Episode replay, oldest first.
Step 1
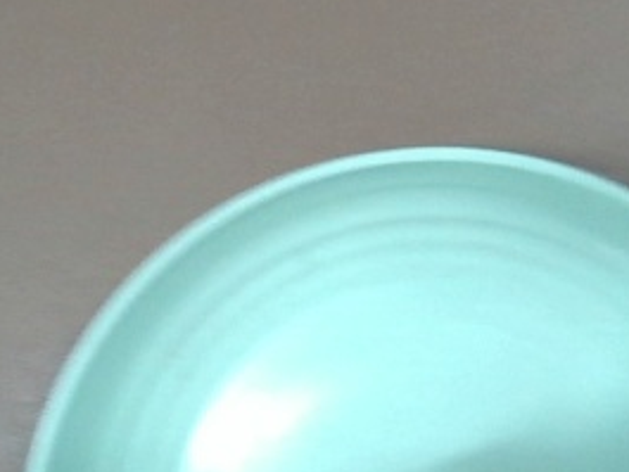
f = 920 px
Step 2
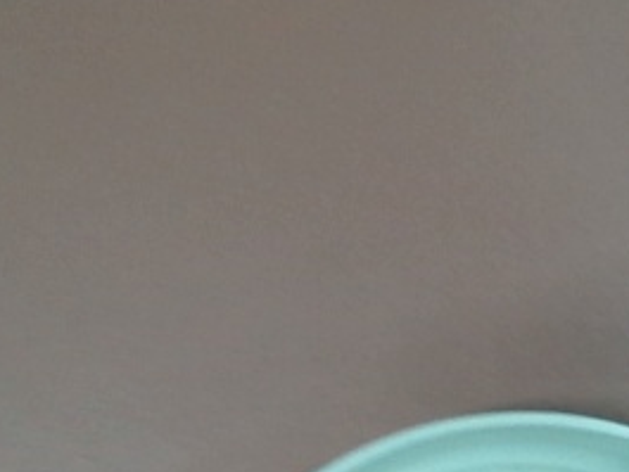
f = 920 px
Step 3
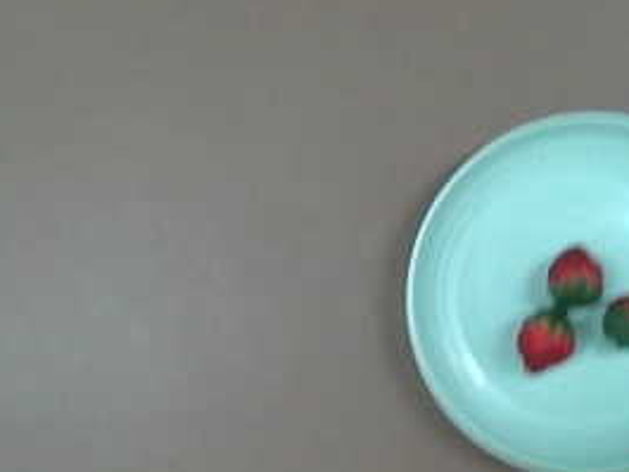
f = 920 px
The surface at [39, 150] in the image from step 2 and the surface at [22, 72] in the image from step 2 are 2.7 centimeters apart.
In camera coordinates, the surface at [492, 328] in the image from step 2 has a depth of 26.8 centimeters.
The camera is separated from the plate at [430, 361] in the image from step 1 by 23.2 centimeters.
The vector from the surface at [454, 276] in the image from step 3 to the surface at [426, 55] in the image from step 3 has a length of 12.8 centimeters.
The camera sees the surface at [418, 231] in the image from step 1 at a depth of 22.8 centimeters.
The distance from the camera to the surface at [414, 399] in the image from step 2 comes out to 26.6 centimeters.
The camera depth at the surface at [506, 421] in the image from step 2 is 23.5 centimeters.
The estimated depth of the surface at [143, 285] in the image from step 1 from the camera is 21.7 centimeters.
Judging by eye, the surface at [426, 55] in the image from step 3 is 54.1 centimeters from the camera.
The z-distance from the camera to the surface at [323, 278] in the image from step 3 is 53.8 centimeters.
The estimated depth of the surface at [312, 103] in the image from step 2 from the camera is 29.1 centimeters.
